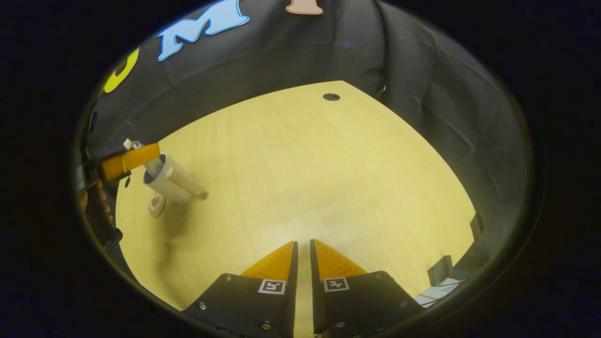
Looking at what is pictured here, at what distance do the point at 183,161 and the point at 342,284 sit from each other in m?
0.449

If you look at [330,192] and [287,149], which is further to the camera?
[287,149]

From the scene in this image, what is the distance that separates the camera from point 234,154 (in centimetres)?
32.1

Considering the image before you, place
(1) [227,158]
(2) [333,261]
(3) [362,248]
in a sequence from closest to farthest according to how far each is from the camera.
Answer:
1. (2) [333,261]
2. (3) [362,248]
3. (1) [227,158]

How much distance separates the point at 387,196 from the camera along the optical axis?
9.05 inches

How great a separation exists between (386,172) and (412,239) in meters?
0.149

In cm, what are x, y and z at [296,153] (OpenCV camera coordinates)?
(-1.2, -4.5, 30.4)

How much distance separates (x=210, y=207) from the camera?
251 millimetres

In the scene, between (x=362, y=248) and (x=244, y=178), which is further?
(x=244, y=178)

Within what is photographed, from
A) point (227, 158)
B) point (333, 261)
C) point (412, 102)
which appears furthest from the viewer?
point (412, 102)

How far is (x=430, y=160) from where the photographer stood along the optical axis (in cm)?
25.6

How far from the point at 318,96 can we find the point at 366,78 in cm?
27.1

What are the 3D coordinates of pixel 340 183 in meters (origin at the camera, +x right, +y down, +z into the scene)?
(0.067, 0.021, 0.254)

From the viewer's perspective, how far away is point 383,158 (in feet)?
0.891

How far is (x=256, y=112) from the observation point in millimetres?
409

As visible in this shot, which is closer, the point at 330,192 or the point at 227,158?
the point at 330,192

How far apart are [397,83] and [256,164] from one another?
574 mm

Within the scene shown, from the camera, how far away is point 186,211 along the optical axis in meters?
0.246

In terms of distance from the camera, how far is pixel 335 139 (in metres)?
0.311

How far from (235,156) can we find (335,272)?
1.038 ft

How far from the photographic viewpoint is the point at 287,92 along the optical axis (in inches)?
18.04

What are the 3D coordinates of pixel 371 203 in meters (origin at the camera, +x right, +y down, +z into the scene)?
(0.115, 0.057, 0.227)

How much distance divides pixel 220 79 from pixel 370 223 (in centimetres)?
60.7
